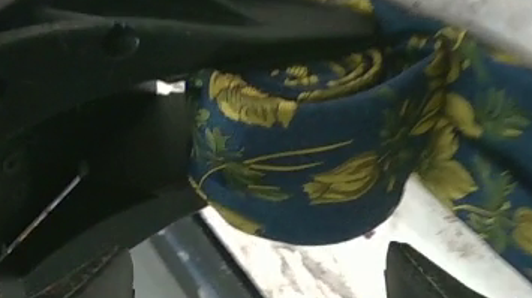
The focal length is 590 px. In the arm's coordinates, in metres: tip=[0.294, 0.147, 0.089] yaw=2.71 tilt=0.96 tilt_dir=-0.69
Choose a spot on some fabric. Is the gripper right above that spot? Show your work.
Fabric: at (306, 151)
Spot straight below the gripper: (344, 211)
Error right in the picture ≈ -0.003 m
Error up in the picture ≈ 0.022 m
Picture right, in the arm's axes = (cos(yaw), sin(yaw)) = (cos(2.71), sin(2.71)) = (-0.908, 0.418)
Picture up, in the arm's axes = (-sin(yaw), cos(yaw)) = (-0.418, -0.908)
Move = error right × picture right + error up × picture up = -0.003 × (-0.908, 0.418) + 0.022 × (-0.418, -0.908) = (-0.006, -0.021) m
New position = tip + move = (0.294, 0.147) + (-0.006, -0.021) = (0.288, 0.126) m
Length of the move = √((-0.006)² + (-0.021)²) = 0.022 m
Lined up (within 0.02 m)? 0.022 ≥ 0.02, so no
